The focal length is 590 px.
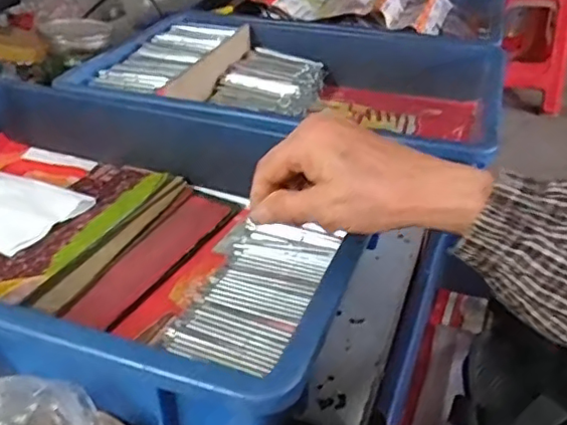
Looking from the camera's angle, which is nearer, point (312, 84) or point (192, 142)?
point (192, 142)

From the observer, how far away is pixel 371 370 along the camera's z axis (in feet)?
1.290

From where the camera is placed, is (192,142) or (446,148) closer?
(446,148)

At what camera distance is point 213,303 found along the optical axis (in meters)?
0.426

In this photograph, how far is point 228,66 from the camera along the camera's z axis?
0.730 m

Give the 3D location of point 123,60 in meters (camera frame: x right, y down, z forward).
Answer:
(-0.185, -0.175, 0.681)

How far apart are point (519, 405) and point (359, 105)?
0.398 metres

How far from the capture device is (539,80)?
261.3 cm

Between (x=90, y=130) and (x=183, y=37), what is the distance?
8.31 inches

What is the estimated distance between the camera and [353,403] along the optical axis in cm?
37.2

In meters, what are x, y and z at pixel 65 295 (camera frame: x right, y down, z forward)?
(-0.154, 0.059, 0.416)

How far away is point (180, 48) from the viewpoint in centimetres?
70.7

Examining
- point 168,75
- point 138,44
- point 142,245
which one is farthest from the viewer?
point 138,44

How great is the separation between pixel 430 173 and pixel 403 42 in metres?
0.486

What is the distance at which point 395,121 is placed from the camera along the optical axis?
0.715 metres

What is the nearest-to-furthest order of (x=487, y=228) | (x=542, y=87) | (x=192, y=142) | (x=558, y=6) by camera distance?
(x=487, y=228)
(x=192, y=142)
(x=558, y=6)
(x=542, y=87)

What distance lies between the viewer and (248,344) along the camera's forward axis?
15.28 inches

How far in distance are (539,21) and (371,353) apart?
2324 mm

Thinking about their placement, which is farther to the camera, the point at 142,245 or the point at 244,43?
the point at 244,43

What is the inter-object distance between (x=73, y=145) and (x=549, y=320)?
47.9cm

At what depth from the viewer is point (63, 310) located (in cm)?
40.4

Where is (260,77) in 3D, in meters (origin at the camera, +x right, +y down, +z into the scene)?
(-0.027, -0.160, 0.708)

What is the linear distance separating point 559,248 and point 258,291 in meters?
0.216
